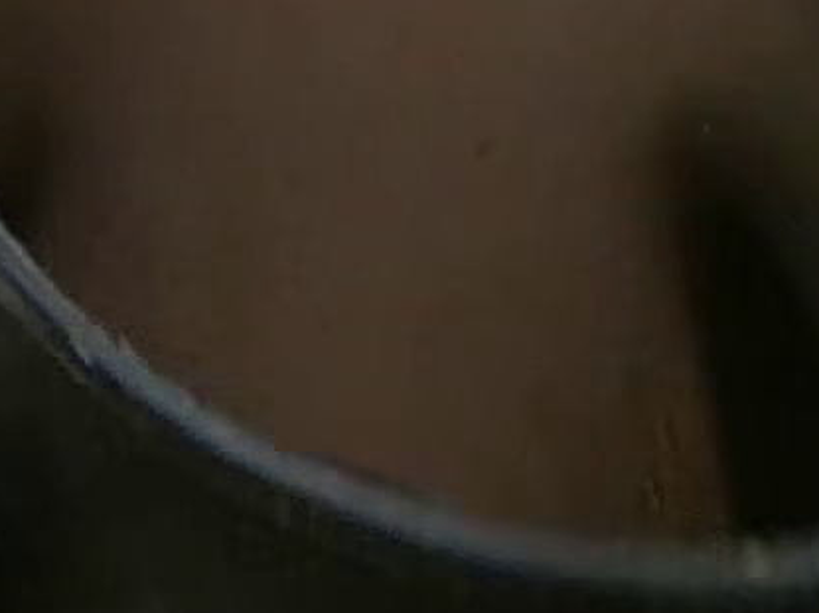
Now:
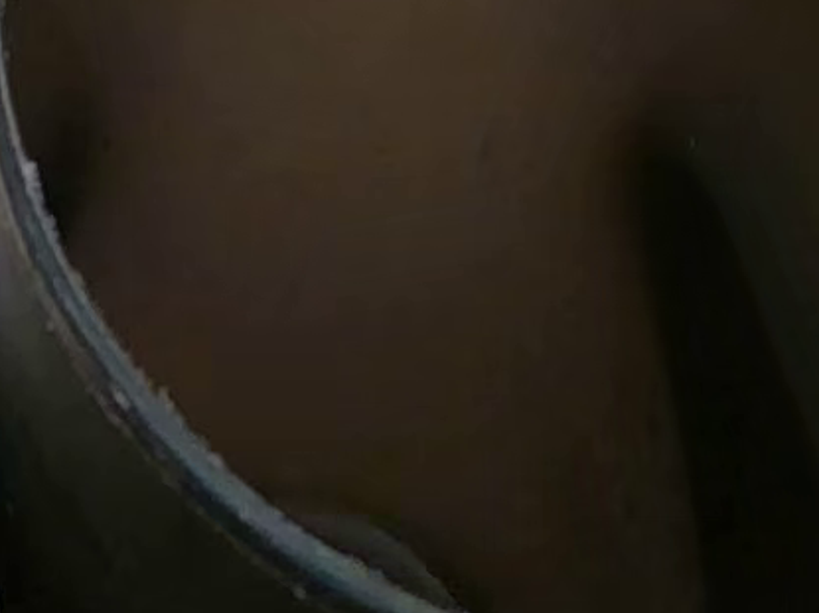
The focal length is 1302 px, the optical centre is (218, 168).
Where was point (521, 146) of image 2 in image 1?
moved
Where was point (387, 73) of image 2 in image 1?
moved
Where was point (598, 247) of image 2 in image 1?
moved
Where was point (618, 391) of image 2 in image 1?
moved
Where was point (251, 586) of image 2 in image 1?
on the gripper
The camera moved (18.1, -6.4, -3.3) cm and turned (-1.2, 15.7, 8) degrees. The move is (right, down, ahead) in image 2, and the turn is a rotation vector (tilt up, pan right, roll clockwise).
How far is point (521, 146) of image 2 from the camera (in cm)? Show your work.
Same point in image 1: it moved, so can't triangulate
Depth ≈ 13.6 cm
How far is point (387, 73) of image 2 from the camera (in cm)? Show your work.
Same point in image 1: it moved, so can't triangulate
Depth ≈ 13.7 cm
